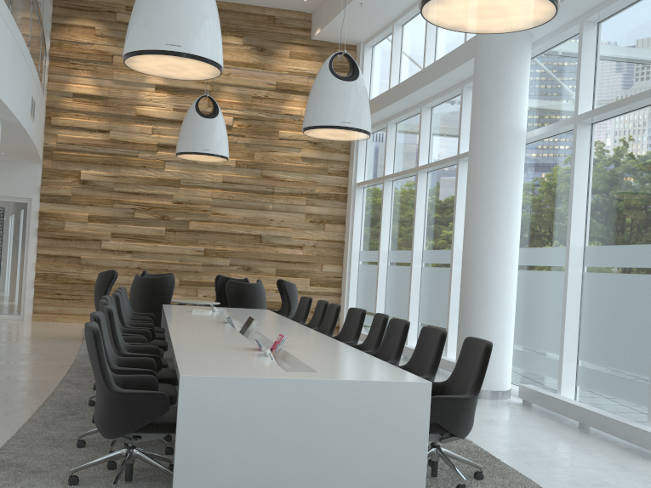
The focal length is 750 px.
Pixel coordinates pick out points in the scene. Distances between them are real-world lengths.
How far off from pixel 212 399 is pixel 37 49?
32.1 feet

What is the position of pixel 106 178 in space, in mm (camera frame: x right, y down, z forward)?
(-4339, -1288, 15045)

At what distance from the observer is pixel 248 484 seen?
4279 mm

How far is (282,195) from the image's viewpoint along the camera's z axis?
51.6 feet

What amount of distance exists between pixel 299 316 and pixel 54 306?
6505 millimetres

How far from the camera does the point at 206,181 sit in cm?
1545

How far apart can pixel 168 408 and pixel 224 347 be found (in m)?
1.42

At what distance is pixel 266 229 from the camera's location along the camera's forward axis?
15.6 m

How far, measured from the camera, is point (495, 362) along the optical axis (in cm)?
864

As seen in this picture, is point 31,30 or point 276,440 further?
point 31,30

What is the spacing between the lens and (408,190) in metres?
13.5

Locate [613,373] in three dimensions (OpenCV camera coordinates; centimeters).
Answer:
(284, 128, 737)

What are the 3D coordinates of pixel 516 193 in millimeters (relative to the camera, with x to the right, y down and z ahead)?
(2225, -586, 8773)

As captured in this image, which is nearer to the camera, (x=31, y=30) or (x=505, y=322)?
(x=505, y=322)

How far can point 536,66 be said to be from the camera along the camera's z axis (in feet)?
31.1

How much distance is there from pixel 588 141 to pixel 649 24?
1.36 metres

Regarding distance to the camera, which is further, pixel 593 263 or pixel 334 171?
pixel 334 171

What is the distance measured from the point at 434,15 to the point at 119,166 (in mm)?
11225

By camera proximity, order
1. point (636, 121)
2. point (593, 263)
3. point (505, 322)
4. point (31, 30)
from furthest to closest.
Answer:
point (31, 30) → point (505, 322) → point (593, 263) → point (636, 121)

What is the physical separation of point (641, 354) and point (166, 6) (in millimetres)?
5265

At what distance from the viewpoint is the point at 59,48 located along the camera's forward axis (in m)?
15.0

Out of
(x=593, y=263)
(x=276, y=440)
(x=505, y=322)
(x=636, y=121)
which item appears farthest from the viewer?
(x=505, y=322)

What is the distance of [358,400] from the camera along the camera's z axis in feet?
14.5
